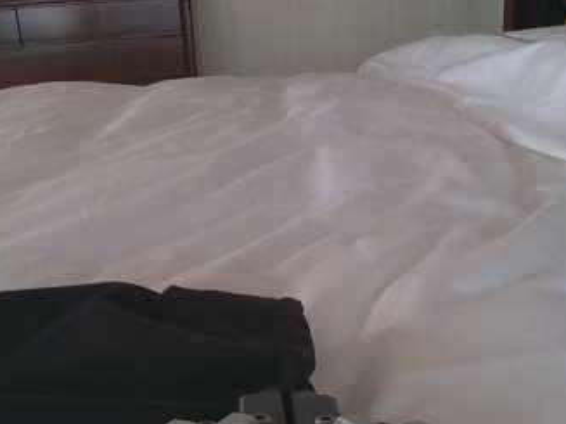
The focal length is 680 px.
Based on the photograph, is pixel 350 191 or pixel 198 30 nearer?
pixel 350 191

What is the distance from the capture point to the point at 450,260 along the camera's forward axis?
424 millimetres

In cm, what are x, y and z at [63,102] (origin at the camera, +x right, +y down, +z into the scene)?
(-39.6, -19.6, 121.8)

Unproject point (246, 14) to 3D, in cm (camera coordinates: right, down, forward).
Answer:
(-18.5, -98.8, 346.3)

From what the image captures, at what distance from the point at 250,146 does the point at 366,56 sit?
2.901 m

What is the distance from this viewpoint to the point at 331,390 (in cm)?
32.0

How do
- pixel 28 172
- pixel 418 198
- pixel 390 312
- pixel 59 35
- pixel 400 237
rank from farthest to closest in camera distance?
pixel 59 35
pixel 28 172
pixel 418 198
pixel 400 237
pixel 390 312

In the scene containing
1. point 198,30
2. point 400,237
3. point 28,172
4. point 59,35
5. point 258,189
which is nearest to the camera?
point 400,237

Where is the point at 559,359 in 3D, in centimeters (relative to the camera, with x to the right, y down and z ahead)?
(13.0, 6.9, 32.0)

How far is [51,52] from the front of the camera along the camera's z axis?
2974 mm

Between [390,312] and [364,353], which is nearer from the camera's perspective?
[364,353]

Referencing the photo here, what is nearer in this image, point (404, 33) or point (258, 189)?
point (258, 189)

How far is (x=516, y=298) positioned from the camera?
370 millimetres

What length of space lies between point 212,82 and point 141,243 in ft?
3.293

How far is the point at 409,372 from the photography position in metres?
0.321

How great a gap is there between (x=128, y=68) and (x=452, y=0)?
166.8cm

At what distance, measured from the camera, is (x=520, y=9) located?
343.2 cm

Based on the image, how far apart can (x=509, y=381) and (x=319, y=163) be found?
0.419 m

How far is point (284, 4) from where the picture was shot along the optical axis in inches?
136.34

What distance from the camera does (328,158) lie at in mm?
711

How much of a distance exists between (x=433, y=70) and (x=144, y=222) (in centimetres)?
85.9

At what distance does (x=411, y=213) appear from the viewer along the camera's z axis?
0.542 m

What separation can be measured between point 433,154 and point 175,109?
51.2cm
